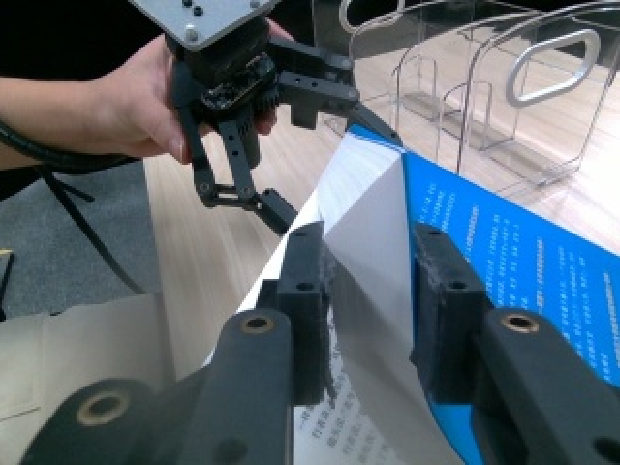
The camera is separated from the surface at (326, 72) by 25.2 centimeters.
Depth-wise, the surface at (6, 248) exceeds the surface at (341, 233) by 139.9 centimeters.
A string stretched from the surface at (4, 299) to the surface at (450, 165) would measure 142.7 centimeters.
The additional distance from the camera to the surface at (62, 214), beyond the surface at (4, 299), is 31.8 centimeters.
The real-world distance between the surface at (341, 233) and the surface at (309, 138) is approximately 38.6 centimeters.
